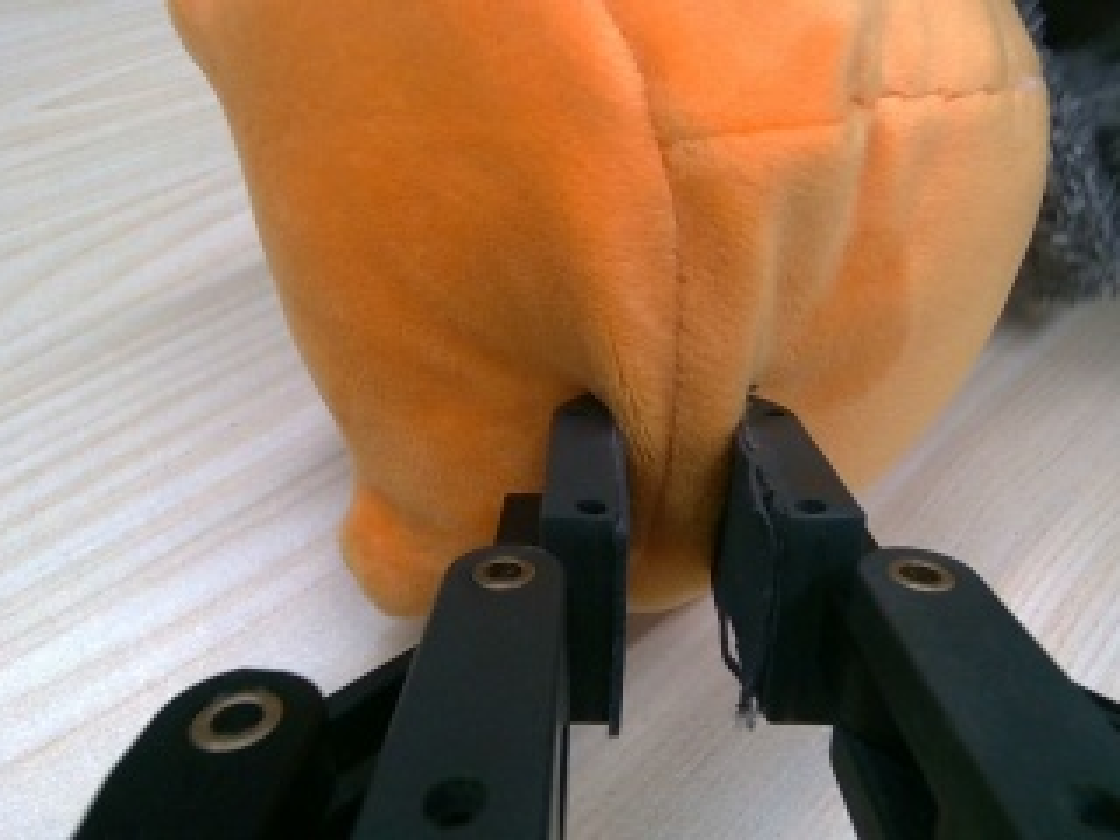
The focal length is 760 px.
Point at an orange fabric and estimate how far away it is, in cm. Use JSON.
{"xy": [649, 201], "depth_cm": 7.8}
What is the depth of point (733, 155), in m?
0.08
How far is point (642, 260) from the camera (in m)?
0.08
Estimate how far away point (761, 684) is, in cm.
8.2
